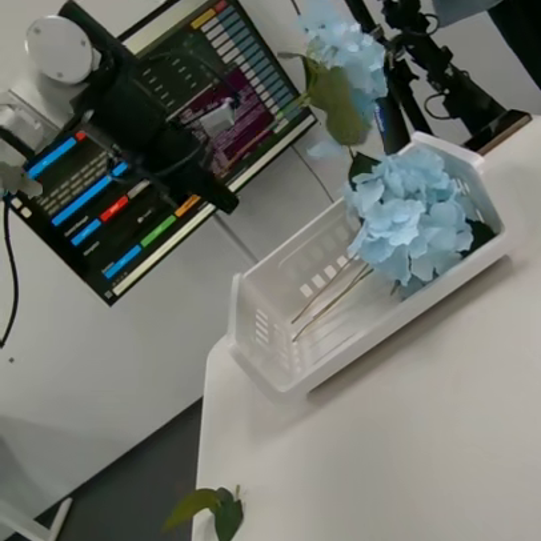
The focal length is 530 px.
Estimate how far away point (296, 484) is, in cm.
56.7
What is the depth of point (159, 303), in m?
2.510
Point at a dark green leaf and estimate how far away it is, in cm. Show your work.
Location: (196, 501)
Edge pixels: (171, 514), (219, 495)
Apparent size = √((219 - 171)² + (514 - 495)²) = 52 px
Physical size ≈ 5.8 cm
Distance = focal length · physical size / apparent size = 530 · 5.8 / 52 = 59.1 cm
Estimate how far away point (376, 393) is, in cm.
59.0
